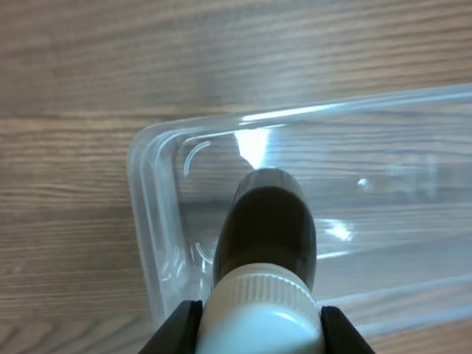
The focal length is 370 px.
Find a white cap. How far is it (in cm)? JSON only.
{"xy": [261, 353], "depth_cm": 7.9}
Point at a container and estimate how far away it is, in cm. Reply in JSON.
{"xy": [457, 177], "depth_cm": 31.0}
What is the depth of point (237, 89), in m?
0.278
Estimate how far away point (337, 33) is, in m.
0.280
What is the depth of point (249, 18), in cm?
27.1
